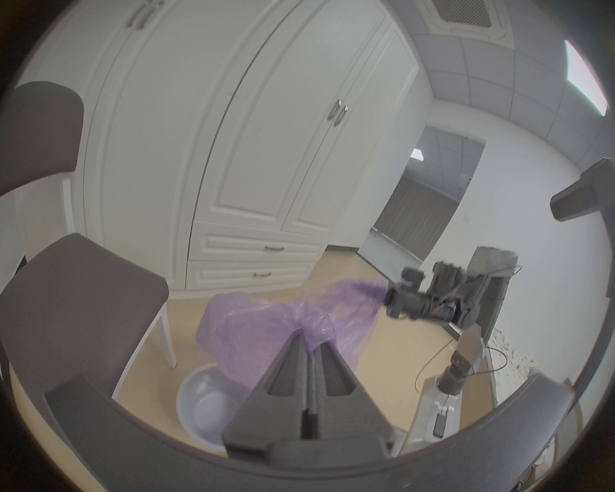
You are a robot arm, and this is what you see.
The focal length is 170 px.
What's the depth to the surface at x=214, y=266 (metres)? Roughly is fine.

0.69

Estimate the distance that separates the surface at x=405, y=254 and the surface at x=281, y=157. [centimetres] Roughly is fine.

605

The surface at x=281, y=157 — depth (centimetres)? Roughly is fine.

59

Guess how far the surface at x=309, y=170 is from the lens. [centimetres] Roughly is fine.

69

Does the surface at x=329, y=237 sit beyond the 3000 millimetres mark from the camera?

No.

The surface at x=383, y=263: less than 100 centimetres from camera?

No.

